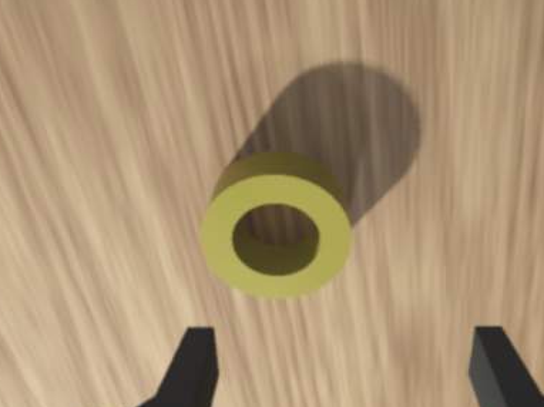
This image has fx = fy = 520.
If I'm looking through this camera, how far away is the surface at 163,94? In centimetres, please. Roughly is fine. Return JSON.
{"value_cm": 18}

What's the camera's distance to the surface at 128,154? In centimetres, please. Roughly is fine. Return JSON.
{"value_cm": 19}

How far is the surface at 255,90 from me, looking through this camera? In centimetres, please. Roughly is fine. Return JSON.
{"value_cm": 18}

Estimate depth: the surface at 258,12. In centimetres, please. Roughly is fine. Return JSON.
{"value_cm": 16}

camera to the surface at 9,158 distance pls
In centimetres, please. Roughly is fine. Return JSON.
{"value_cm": 20}

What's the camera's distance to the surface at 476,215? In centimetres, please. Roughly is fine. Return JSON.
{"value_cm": 20}

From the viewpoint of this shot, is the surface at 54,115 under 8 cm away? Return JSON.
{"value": false}

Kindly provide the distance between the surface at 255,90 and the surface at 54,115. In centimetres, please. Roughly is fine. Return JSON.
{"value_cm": 7}

